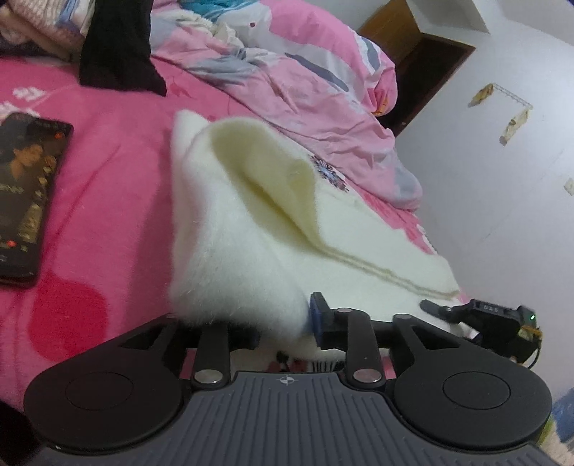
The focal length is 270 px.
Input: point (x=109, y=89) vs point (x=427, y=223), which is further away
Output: Point (x=427, y=223)
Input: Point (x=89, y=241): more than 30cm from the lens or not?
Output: No
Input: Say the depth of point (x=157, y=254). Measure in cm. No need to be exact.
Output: 16cm
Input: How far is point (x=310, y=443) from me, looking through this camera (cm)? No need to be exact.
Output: 4cm
